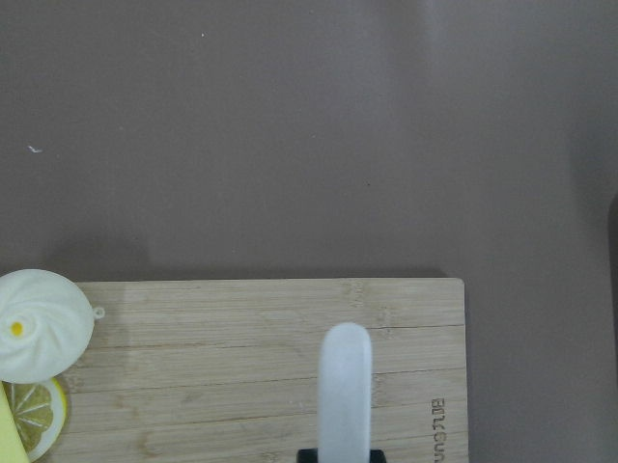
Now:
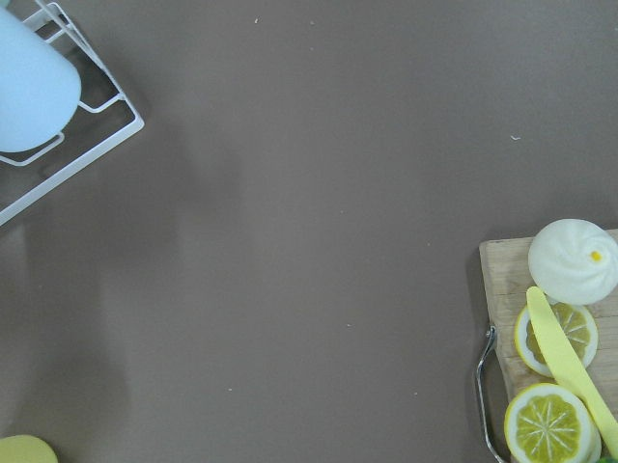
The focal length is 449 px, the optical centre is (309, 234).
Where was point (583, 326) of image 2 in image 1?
[47, 404]
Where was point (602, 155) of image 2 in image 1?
[147, 186]
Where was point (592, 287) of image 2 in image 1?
[14, 368]
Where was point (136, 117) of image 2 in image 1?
out of view
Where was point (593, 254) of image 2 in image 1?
[14, 326]
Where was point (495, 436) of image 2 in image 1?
out of view
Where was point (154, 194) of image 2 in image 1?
out of view
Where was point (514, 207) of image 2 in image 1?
[13, 240]
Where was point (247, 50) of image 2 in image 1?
out of view
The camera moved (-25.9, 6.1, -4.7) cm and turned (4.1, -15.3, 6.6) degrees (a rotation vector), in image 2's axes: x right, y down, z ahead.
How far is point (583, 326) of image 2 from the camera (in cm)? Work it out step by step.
Match in image 1: (47, 404)
Lens distortion: small
With the camera's turn undone = (47, 404) rotated by (-4.1, 15.3, -6.6) degrees = (204, 443)
Shift in x = 204 - 583 = -379 px
Pixels from centre = 204 - 309 = -105 px
Depth = (focal length * move right - pixels from centre * move ahead) / shift = (449 * (-25.9) - (-105) * (-4.7)) / (-379) = (-11629.1 - 493.5) / (-379) = -12122.6 / (-379) = 32.0 cm
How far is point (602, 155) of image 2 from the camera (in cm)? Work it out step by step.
Match in image 1: (147, 186)
Lens distortion: small
With the camera's turn undone = (147, 186) rotated by (-4.1, 15.3, -6.6) degrees = (271, 231)
Shift in x = 271 - 602 = -331 px
Pixels from centre = 271 - 309 = -38 px
Depth = (focal length * move right - pixels from centre * move ahead) / shift = (449 * (-25.9) - (-38) * (-4.7)) / (-331) = (-11629.1 - 178.6) / (-331) = -11807.7 / (-331) = 35.7 cm
